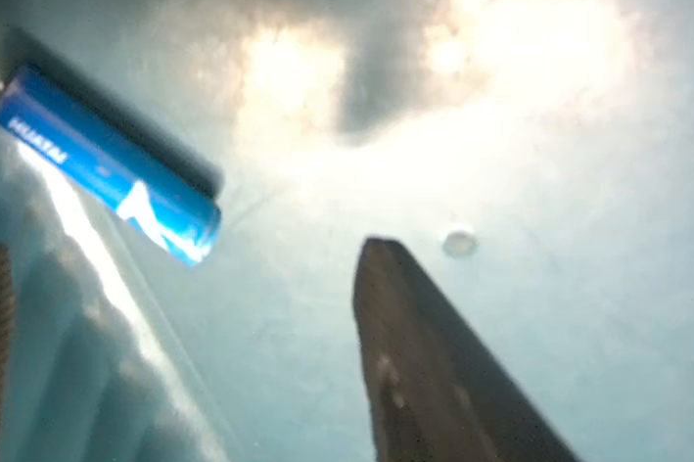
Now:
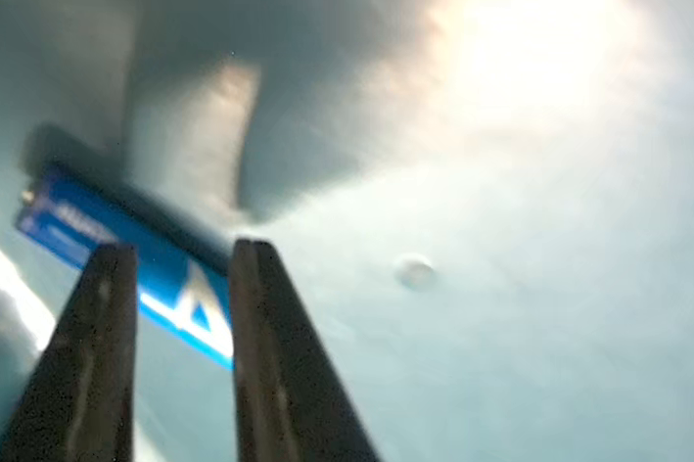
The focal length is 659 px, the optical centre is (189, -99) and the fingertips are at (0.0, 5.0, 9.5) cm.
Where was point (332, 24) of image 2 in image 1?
[392, 7]
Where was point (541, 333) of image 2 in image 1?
[565, 304]
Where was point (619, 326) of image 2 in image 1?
[634, 303]
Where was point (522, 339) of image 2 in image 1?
[546, 309]
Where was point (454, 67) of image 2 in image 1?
[507, 54]
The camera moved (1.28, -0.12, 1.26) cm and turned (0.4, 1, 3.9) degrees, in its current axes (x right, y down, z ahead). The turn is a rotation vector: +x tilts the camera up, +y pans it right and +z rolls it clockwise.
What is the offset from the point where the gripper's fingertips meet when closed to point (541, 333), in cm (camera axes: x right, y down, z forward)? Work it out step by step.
Same point in image 1: (565, 304)
Lens distortion: small
Without the rotation = (565, 304) rotated by (-0.4, -1, -3.9) degrees = (578, 280)
Parallax in y = 280 − 333 = -53 px
Pixels from centre = 280 − (-99) = 379 px
Depth = (focal length × move down − pixels from centre × move ahead) / parallax = (659 × (-0.12) − 379 × 1.26) / (-53) = (-79.08 − 477.54) / (-53) = -556.62 / (-53) = 10.5 cm
Right of the camera ≈ 5.6 cm
Down from the camera ≈ 6.5 cm
Offset = (right, down, depth) − fingertips = (5.6, 6.5, 10.5) − (0.0, 5.0, 9.5) = (5.6, 1.5, 1.0) cm
Between the fingers? no
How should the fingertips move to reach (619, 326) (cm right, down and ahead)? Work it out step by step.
Same point in image 1: (634, 303)
Lens distortion: small
Without the rotation = (634, 303) rotated by (-0.4, -1, -3.9) degrees = (645, 274)
Parallax in y = 274 − 326 = -52 px
Pixels from centre = 274 − (-99) = 373 px
Depth = (focal length × move down − pixels from centre × move ahead) / parallax = (659 × (-0.12) − 373 × 1.26) / (-52) = (-79.08 − 469.98) / (-52) = -549.06 / (-52) = 10.6 cm
Right of the camera ≈ 6.9 cm
Down from the camera ≈ 6.4 cm
Offset = (right, down, depth) − fingertips = (6.9, 6.4, 10.6) − (0.0, 5.0, 9.5) = (6.9, 1.4, 1.1) cm
Between the fingers? no
